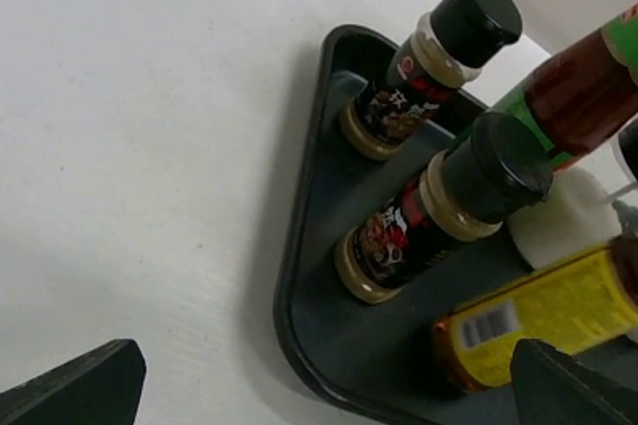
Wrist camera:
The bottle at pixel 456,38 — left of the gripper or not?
No
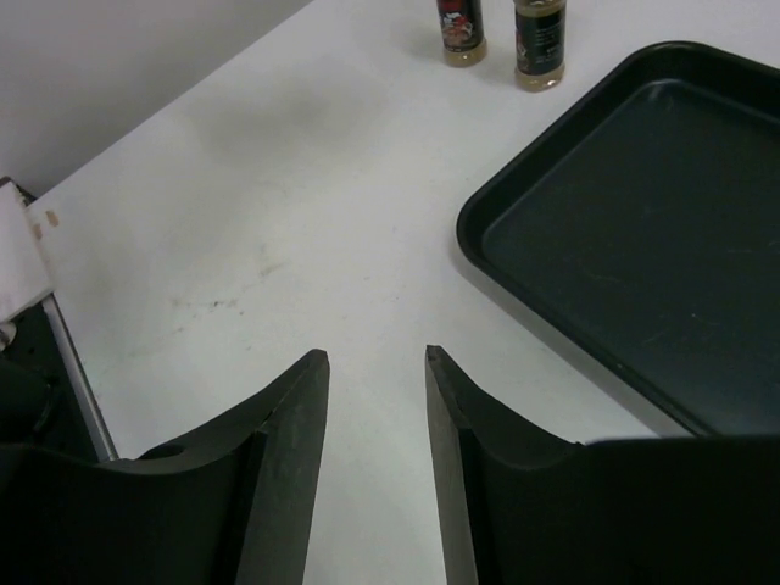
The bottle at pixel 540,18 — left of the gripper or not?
No
